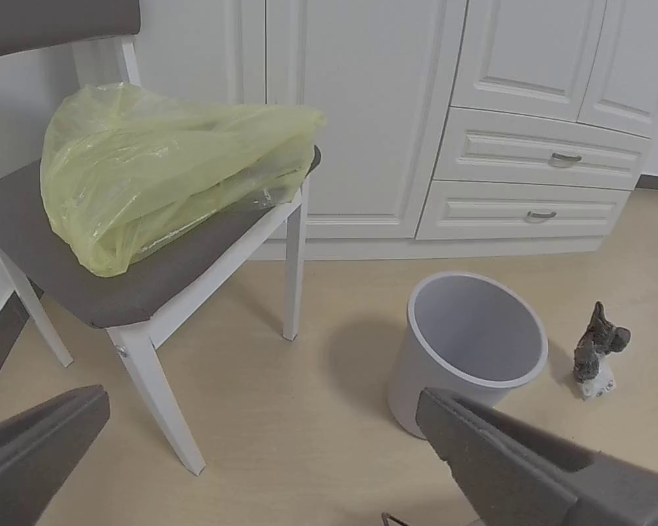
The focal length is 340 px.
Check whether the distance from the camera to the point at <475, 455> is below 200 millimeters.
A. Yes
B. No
A

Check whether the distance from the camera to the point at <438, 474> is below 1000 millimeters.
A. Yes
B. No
A

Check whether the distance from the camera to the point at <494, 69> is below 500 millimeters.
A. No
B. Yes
A

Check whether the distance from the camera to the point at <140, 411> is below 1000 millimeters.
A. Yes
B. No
A

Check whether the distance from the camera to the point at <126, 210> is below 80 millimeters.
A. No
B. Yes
A

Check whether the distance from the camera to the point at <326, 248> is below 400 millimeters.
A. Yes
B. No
B

